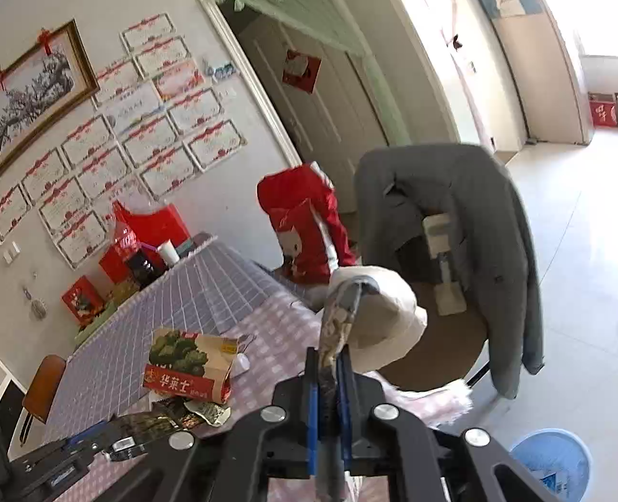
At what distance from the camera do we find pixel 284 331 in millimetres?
392

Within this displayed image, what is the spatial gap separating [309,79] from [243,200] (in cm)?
130.0

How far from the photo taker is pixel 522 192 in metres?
1.686

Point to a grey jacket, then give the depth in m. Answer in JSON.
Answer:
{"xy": [455, 229], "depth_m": 0.540}

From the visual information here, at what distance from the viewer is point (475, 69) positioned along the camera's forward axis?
2.106 meters

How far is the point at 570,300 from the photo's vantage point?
33.74 inches

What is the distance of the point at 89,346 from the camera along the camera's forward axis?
2.690ft

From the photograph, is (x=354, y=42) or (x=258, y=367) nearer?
(x=258, y=367)

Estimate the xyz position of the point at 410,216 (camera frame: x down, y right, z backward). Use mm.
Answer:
(-92, 256, -720)

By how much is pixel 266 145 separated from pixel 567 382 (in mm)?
1725

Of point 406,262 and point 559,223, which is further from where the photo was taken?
point 559,223

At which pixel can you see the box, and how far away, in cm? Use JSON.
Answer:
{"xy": [192, 364], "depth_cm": 34.5}

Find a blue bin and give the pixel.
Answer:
[556,464]

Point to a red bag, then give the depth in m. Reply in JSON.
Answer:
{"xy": [307, 229], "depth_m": 1.038}

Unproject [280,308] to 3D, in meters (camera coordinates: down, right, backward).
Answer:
(0.087, -0.044, -0.446)

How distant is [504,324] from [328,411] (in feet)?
1.961

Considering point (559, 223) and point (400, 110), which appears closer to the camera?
point (559, 223)

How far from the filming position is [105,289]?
1.217 m

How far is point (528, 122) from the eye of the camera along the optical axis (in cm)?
228.1

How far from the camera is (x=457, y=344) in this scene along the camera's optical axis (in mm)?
574

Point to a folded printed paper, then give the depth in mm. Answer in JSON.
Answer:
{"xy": [334, 332], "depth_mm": 98}

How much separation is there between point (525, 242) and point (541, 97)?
9.688 ft
